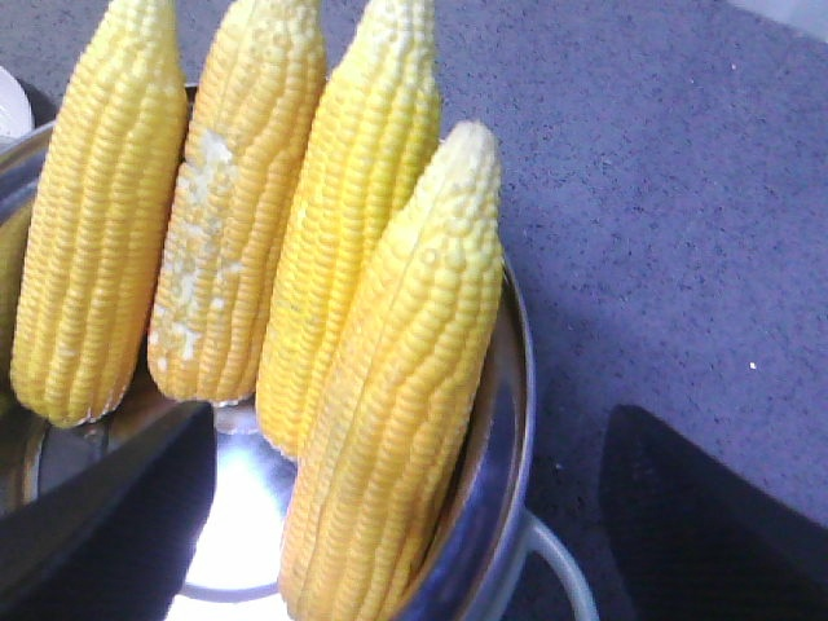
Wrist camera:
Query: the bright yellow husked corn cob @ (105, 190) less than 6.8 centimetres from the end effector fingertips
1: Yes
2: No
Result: 2
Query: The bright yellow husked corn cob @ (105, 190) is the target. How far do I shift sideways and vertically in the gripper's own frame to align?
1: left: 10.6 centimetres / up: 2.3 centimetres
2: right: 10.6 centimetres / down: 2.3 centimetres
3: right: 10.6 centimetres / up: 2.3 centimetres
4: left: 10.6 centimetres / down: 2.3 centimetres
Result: 1
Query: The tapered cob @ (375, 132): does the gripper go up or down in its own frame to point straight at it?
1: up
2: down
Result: 1
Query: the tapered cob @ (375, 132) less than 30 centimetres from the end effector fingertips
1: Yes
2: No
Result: 1
